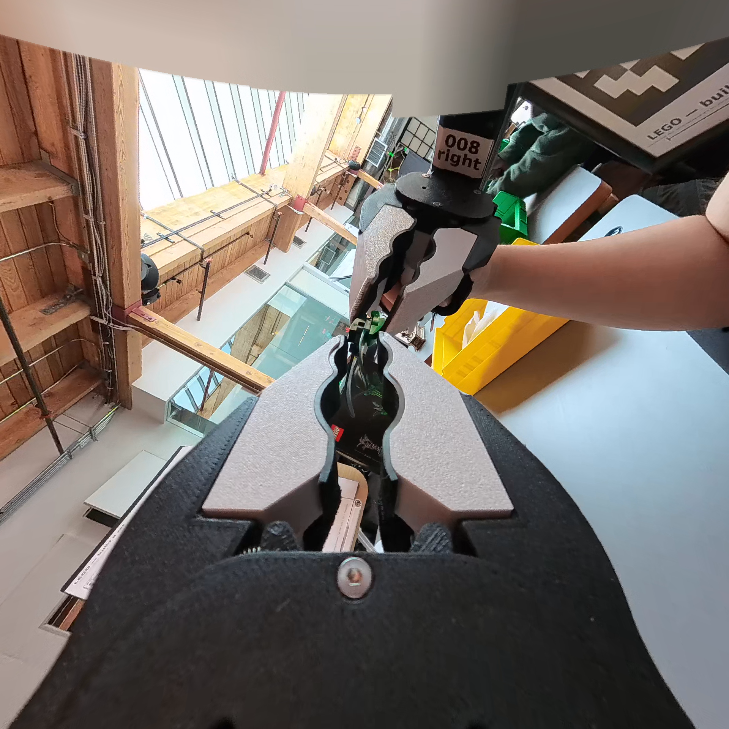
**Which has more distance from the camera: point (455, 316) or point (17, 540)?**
Point (17, 540)

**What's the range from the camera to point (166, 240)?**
407.7 cm

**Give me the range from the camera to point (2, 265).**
238.9 cm

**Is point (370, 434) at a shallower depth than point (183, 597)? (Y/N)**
N

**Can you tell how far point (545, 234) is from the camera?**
72.6 cm

